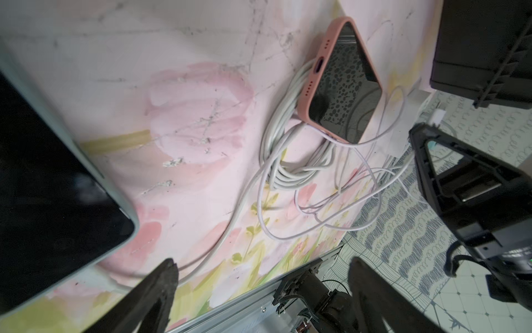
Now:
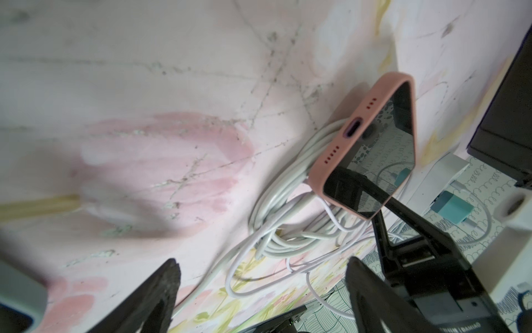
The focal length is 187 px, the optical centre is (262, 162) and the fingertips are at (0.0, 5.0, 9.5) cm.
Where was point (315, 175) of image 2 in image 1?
[300, 105]
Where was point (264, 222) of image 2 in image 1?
[270, 152]
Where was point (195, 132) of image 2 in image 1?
[214, 77]
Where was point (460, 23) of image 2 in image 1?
out of view
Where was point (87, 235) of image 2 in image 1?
[155, 166]
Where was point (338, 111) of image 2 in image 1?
[309, 54]
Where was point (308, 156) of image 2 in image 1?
[293, 93]
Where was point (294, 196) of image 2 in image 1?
[289, 127]
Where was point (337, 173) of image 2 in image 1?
[317, 105]
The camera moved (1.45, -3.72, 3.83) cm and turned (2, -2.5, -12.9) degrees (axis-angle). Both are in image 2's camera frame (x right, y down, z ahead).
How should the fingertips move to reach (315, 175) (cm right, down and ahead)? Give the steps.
Match in image 1: (300, 105)
Lens distortion: small, but non-square pixels can throw off triangulation
Depth by eye ≈ 10.6 cm
Right of the camera = (x - centre x) * depth / focal length = (315 - 262) * 10.6 / 187 = 3.0 cm
Down from the camera = (y - centre y) * depth / focal length = (175 - 162) * 10.6 / 187 = 0.7 cm
Offset = (right, down, depth) - fingertips = (3.0, 0.7, 10.6) - (0.0, 5.0, 9.5) = (3.0, -4.3, 1.1) cm
Would the fingertips close on that exact spot? no
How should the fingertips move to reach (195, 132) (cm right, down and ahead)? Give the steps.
Match in image 1: (214, 77)
Lens distortion: small, but non-square pixels can throw off triangulation
Depth by eye ≈ 7.8 cm
Right of the camera = (x - centre x) * depth / focal length = (195 - 262) * 7.8 / 187 = -2.8 cm
Down from the camera = (y - centre y) * depth / focal length = (132 - 162) * 7.8 / 187 = -1.3 cm
Offset = (right, down, depth) - fingertips = (-2.8, -1.3, 7.8) - (0.0, 5.0, 9.5) = (-2.8, -6.3, -1.7) cm
Would the fingertips close on that exact spot? no
